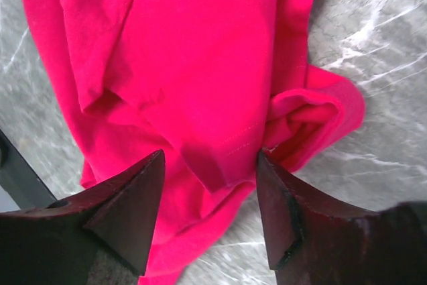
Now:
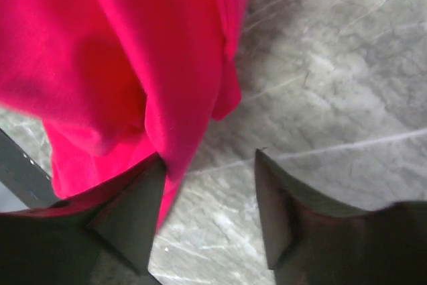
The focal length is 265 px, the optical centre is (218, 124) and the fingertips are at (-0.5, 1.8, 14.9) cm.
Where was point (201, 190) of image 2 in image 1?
[210, 261]
